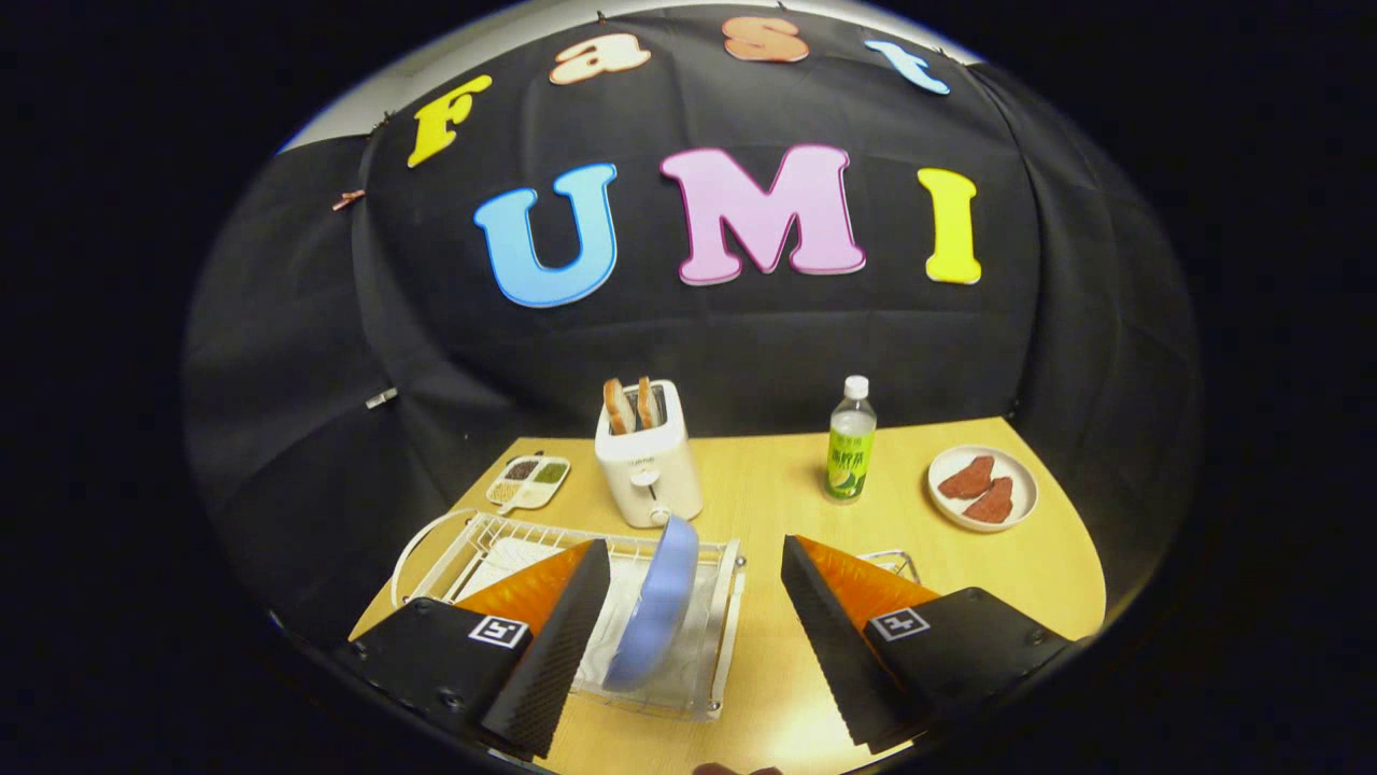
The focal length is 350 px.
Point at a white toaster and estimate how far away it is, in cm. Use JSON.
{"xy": [642, 455], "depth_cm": 41.3}
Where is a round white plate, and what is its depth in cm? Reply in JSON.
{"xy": [959, 455], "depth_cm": 46.3}
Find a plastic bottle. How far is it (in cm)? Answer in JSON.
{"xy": [853, 416], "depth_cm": 39.9}
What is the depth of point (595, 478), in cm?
60.9
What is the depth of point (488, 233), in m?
0.543
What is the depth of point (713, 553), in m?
0.409
